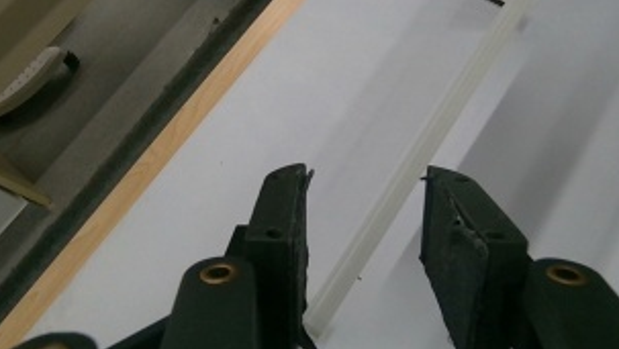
estimated depth of the surface at x=229, y=11: 154.4 centimetres
the surface at x=105, y=219/the surface at x=407, y=227 farther from lens: The surface at x=105, y=219
camera-to-surface at x=72, y=41 distance: 181.4 centimetres
the surface at x=511, y=337 depth value: 7.5 centimetres
depth at the surface at x=148, y=7: 174.1 centimetres
